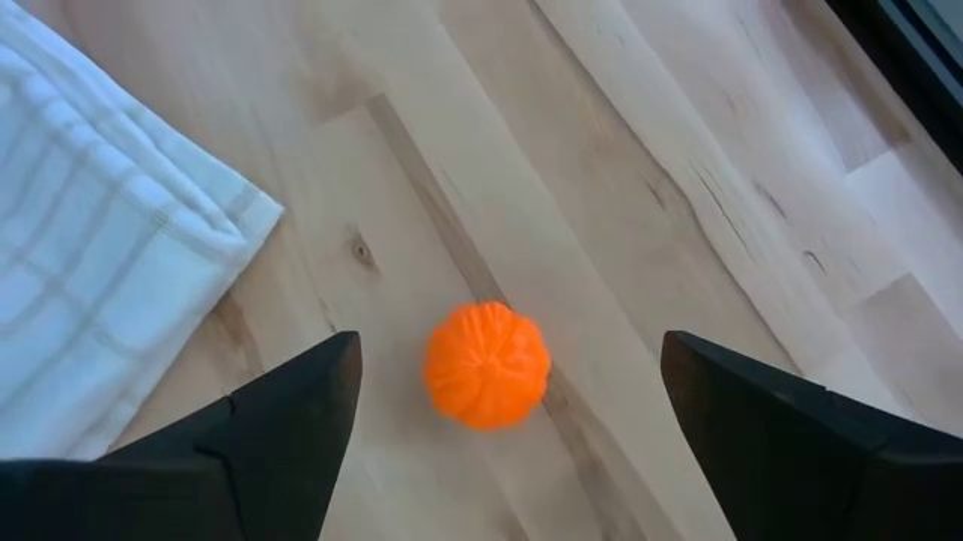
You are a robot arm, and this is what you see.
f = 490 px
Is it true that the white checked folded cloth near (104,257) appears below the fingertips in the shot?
No.
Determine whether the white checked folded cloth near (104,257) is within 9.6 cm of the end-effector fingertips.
no
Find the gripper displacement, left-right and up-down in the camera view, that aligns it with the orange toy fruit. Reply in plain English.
You point straight at the orange toy fruit after moving 0.9 cm left and 4.4 cm down.
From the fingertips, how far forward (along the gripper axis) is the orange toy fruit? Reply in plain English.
In the gripper's forward direction, the gap from the tips to the orange toy fruit measures 6.5 cm.
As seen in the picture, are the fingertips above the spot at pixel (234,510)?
Yes.
